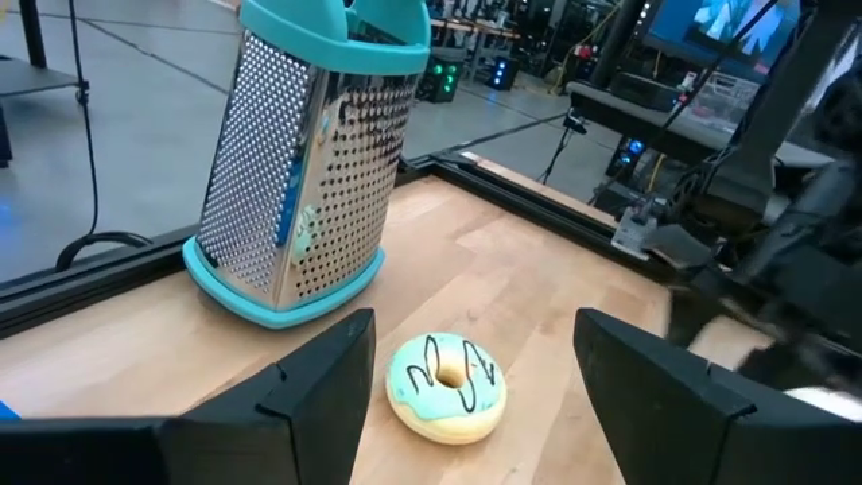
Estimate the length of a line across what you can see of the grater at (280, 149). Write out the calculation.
Actual size ≈ 12.2 cm
Edge pixels: (218, 136), (395, 175)
Size in the image = √((395 - 218)² + (175 - 136)²) = 181 px
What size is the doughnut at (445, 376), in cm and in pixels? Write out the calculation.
Actual size ≈ 7.9 cm
Edge pixels: (391, 361), (501, 416)
Size in the image = √((501 - 391)² + (416 - 361)²) = 123 px
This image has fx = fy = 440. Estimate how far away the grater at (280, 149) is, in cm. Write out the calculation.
Depth = focal length · actual size / size in the image = 440 · 12.2 / 181 = 29.7 cm
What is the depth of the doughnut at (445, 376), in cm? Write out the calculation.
Depth = focal length · actual size / size in the image = 440 · 7.9 / 123 = 28.3 cm
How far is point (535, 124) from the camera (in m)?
5.108
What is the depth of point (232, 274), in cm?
30.1
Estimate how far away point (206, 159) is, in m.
2.342
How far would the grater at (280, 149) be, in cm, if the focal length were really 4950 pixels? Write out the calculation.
Depth = focal length · actual size / size in the image = 4950 · 12.2 / 181 = 333.6 cm
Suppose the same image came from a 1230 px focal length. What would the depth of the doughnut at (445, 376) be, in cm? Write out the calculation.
Depth = focal length · actual size / size in the image = 1230 · 7.9 / 123 = 79.0 cm
